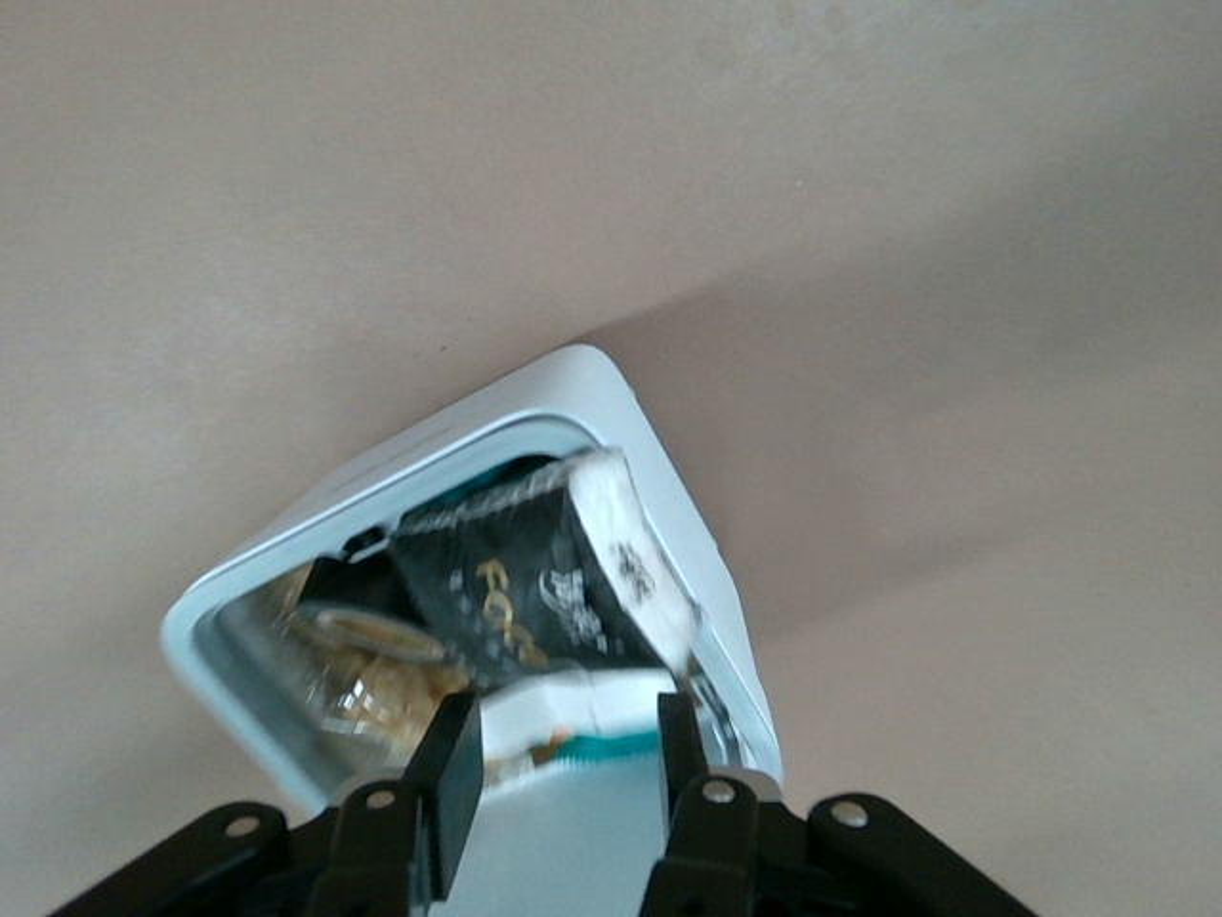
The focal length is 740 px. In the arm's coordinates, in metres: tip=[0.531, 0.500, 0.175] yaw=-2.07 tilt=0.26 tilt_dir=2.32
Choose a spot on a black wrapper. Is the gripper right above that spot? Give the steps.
Black wrapper: at (499, 581)
Where the gripper would land: (582, 651)
Gap right in the picture ≈ -0.021 m
Gap up in the picture ≈ 0.018 m
Picture right, in the arm's axes = (cos(yaw), sin(yaw)) = (cos(-2.07), sin(-2.07)) = (-0.479, -0.878)
Picture up, in the arm's axes = (-sin(yaw), cos(yaw)) = (0.878, -0.479)
Move = gap right × picture right + gap up × picture up = -0.021 × (-0.479, -0.878) + 0.018 × (0.878, -0.479) = (0.026, 0.010) m
Goal = tip + move = (0.531, 0.500) + (0.026, 0.010) = (0.557, 0.510) m
Distance to move = √(0.026² + 0.010²) = 0.028 m
Lined up (within 0.02 m)? 0.028 ≥ 0.02, so no
